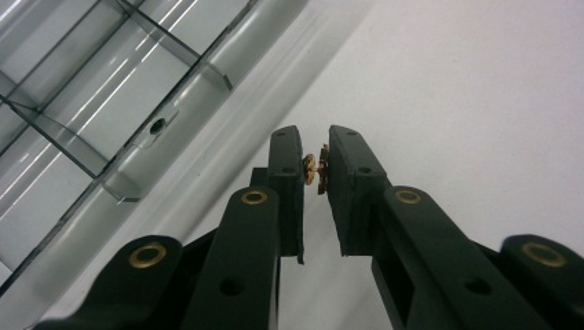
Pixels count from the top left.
Query: Depth estimate for the box located at column 103, row 103, please.
Result: about 13.7 cm
Query: Distance from camera to the spot at column 372, row 35: does it exceed 10 cm? Write 1 for yes and 0 for no.
Result: 1
Query: please estimate depth for the spot at column 58, row 95
Result: about 13.2 cm
Query: How far off is the spot at column 493, row 217 from whoever took this picture?
Result: about 12.8 cm
